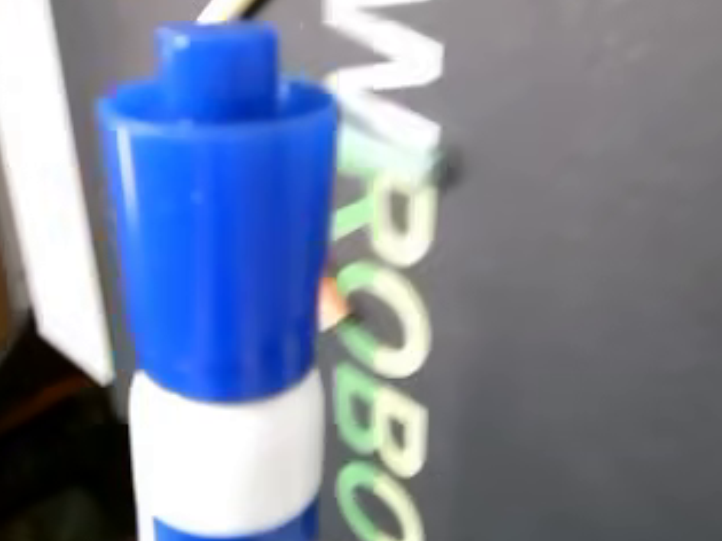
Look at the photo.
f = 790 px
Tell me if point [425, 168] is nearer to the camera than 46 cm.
yes
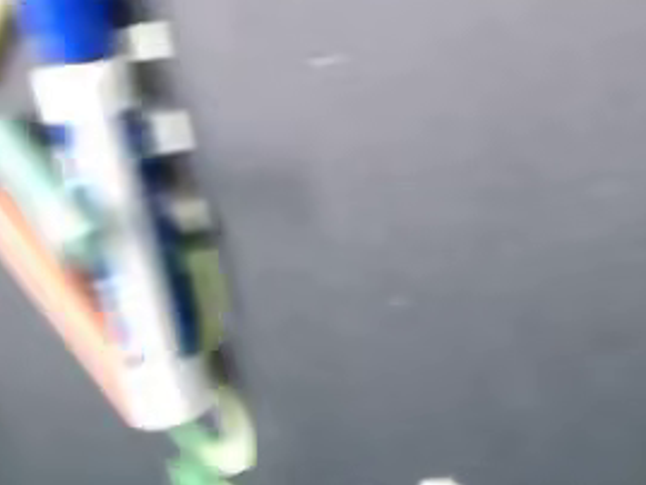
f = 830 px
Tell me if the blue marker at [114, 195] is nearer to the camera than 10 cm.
no
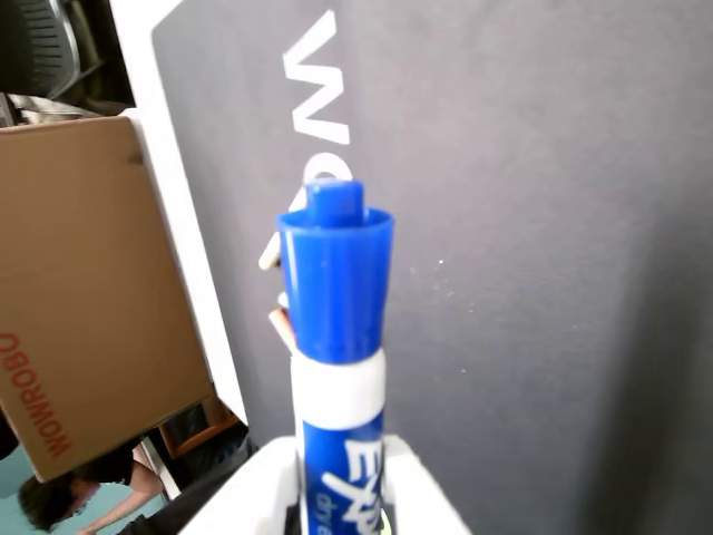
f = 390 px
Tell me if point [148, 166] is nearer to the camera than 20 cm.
no
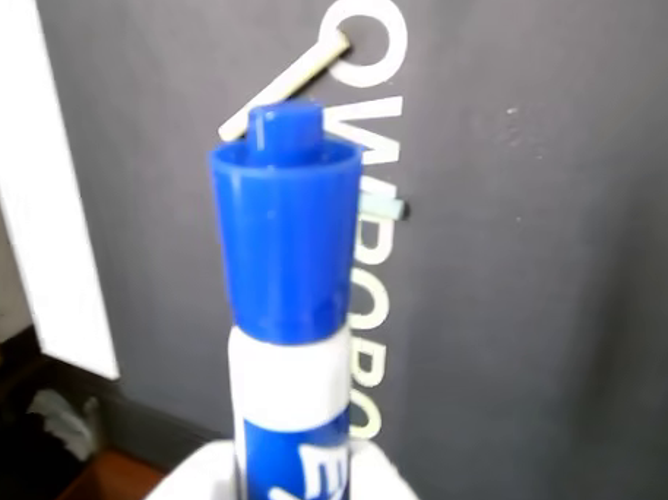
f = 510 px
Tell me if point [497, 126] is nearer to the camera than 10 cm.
no
